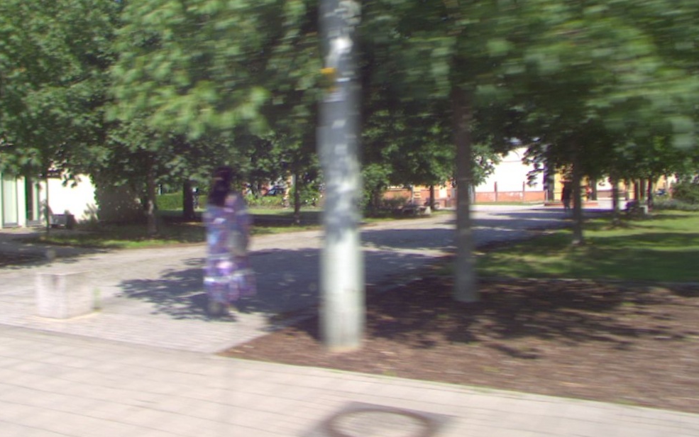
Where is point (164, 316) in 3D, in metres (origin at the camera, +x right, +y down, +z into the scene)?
(-2.17, 1.10, 7.95)

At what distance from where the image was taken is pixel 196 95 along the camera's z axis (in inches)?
276

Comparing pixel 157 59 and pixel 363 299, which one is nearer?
pixel 157 59

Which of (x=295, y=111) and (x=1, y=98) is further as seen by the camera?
(x=1, y=98)

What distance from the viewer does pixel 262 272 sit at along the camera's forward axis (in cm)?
1209

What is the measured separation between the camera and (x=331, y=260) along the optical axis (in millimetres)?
14020

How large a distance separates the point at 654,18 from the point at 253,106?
400 cm

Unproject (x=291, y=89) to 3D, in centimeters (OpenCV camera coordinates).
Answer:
(-55, -117, 649)

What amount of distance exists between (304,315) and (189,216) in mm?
2243

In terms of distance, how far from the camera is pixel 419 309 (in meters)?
7.85

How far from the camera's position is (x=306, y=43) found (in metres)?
6.06

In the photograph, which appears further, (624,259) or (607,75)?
(624,259)

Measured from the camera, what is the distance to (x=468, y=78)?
483cm

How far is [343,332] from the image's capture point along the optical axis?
7028 millimetres

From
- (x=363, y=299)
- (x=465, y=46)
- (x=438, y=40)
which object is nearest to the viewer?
(x=465, y=46)

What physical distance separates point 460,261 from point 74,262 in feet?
25.3

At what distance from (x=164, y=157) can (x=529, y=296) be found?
14.3 meters

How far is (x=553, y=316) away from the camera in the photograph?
7.85m

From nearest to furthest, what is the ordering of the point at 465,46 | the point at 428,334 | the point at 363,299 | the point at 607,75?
1. the point at 465,46
2. the point at 607,75
3. the point at 428,334
4. the point at 363,299

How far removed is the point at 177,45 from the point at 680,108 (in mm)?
4330

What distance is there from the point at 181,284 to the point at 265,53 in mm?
2840

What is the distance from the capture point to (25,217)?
82.5 ft

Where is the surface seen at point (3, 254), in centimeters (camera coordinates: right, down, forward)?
(-817, 82, 1562)
